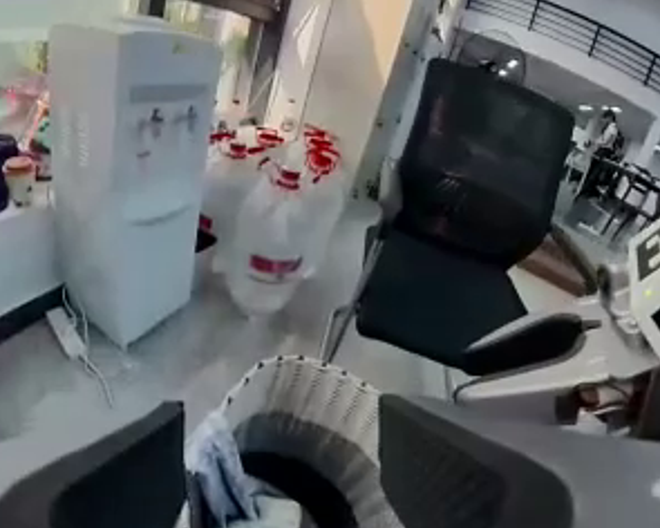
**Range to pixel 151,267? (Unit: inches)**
31.8 in

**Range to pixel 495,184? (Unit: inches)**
36.5 in

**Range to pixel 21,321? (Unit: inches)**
28.8 in

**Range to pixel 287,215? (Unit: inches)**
39.6 in

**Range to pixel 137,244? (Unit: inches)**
28.5 in

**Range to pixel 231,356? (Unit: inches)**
39.0 in

